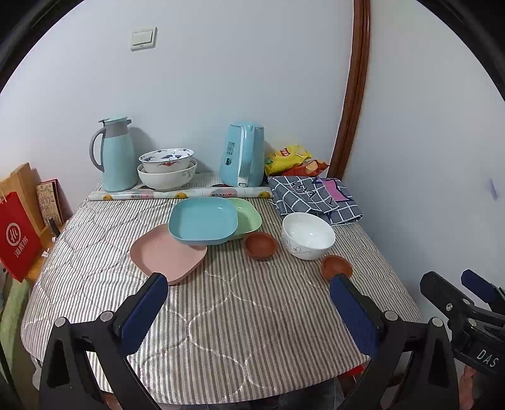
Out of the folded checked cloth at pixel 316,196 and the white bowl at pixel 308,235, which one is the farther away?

the folded checked cloth

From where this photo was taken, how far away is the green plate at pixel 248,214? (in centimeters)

50.1cm

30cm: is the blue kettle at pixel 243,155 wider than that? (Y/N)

N

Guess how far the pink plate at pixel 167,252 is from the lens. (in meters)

0.368m

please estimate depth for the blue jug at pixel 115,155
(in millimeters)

467mm

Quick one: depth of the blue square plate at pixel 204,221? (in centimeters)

41.7cm

